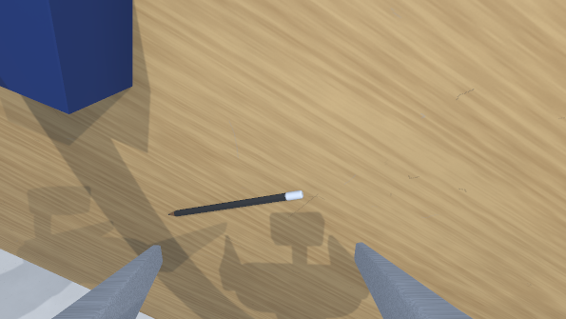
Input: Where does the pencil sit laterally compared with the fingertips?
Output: Left by 0.017 meters
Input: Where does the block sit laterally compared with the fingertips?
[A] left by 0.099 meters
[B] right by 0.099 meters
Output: A
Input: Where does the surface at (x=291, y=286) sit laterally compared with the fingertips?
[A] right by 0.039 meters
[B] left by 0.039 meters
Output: A
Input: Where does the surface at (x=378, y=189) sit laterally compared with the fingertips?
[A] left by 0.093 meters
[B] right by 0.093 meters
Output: B
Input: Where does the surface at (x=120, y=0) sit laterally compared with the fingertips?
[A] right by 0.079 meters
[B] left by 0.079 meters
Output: B
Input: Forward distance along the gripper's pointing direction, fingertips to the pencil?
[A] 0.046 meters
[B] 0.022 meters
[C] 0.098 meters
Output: C
